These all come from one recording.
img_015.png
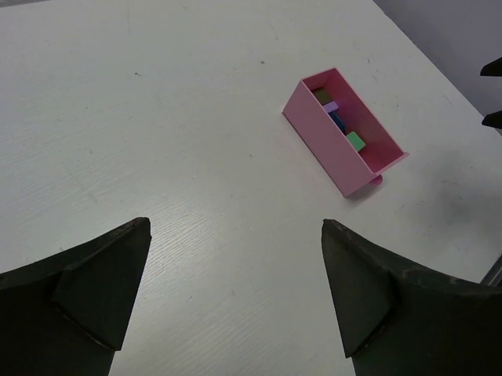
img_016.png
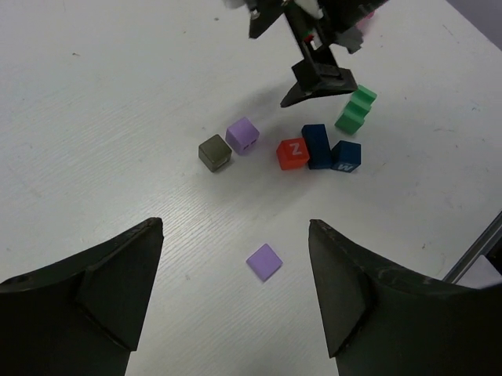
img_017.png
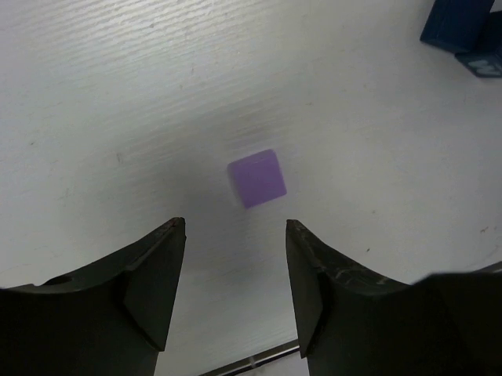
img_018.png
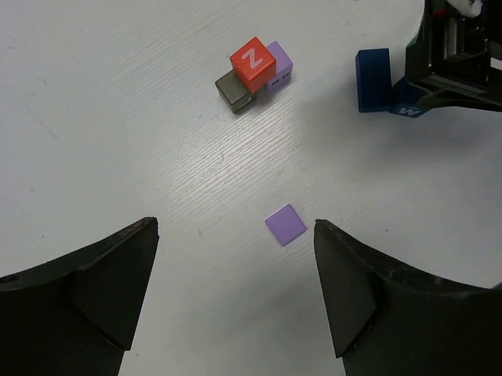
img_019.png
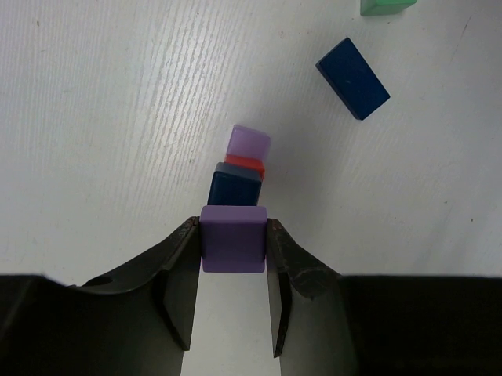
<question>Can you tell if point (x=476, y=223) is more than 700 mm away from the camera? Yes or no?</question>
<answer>no</answer>
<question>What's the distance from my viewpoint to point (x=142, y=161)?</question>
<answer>Close to 272 mm.</answer>
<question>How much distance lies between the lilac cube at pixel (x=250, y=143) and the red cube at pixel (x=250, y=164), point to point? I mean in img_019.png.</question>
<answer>Around 25 mm.</answer>
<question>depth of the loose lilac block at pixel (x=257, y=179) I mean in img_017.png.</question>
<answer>That's 200 mm.</answer>
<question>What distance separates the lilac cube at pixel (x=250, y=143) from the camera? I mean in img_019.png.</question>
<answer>I'd say 240 mm.</answer>
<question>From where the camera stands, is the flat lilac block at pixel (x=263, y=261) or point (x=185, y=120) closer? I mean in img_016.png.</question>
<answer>The nearer one is the flat lilac block at pixel (x=263, y=261).</answer>
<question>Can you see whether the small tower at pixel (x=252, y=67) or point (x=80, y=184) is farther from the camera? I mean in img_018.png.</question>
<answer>Point (x=80, y=184) is further away.</answer>
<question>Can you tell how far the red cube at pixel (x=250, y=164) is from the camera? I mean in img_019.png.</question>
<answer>I'd estimate 223 mm.</answer>
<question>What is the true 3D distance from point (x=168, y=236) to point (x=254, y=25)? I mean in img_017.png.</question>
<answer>About 131 mm, straight-line.</answer>
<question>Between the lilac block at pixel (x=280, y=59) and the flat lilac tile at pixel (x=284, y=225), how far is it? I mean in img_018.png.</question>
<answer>Just about 161 mm.</answer>
